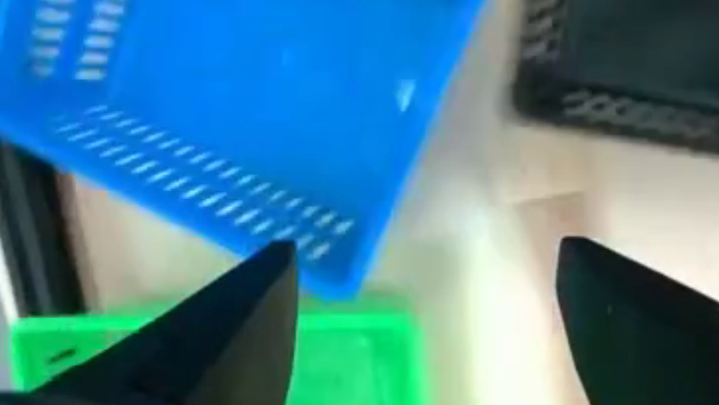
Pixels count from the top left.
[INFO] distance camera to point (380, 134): 25cm
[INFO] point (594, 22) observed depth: 22cm
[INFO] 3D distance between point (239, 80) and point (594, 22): 14cm
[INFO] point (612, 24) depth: 22cm
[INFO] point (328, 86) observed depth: 25cm
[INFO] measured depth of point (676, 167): 23cm
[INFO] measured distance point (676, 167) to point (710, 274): 4cm
